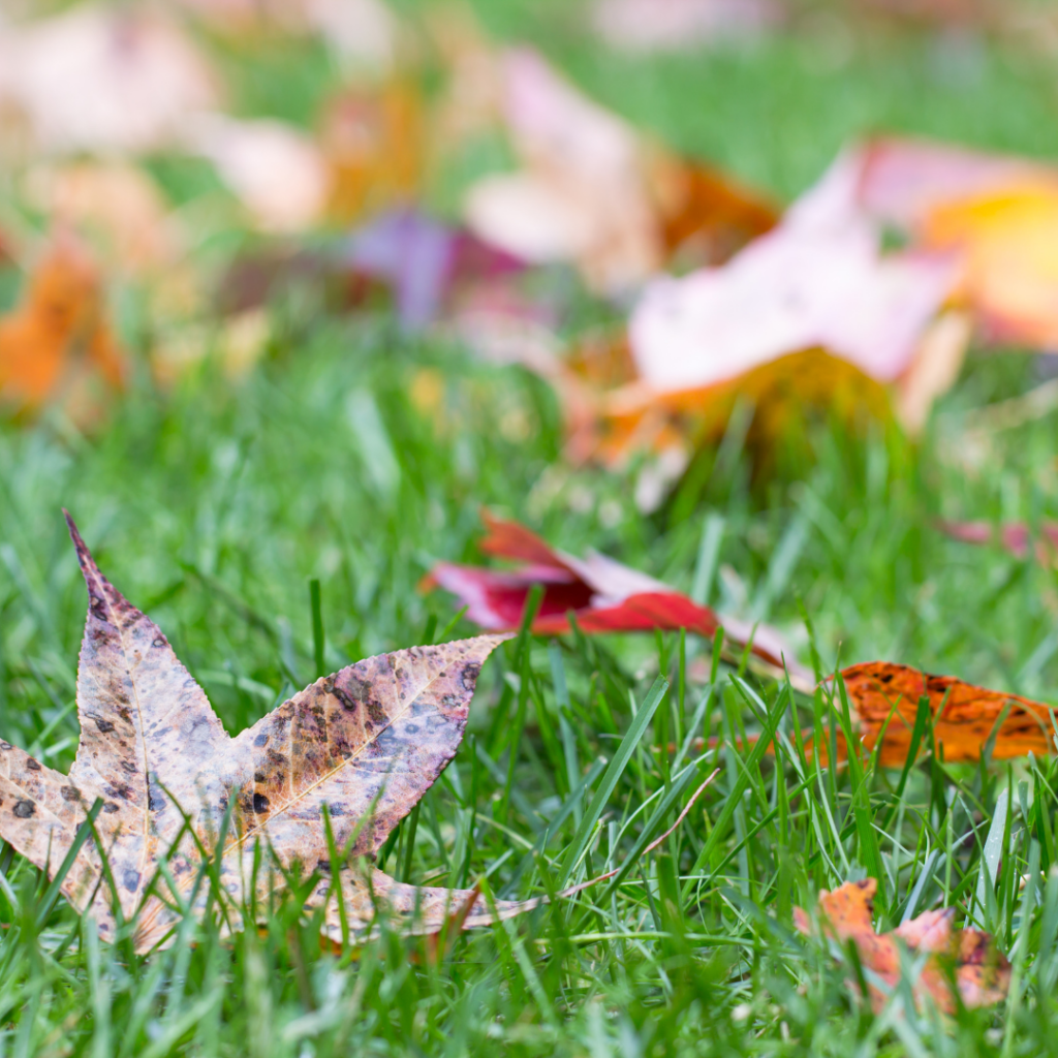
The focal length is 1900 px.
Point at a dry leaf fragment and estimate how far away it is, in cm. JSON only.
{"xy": [589, 597], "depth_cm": 48.3}
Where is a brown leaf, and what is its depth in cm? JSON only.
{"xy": [916, 937], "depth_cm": 36.7}
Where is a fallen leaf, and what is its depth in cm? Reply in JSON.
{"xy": [783, 337], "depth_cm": 60.0}
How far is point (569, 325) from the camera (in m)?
0.810
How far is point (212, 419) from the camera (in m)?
0.674
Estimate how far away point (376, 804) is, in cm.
37.8
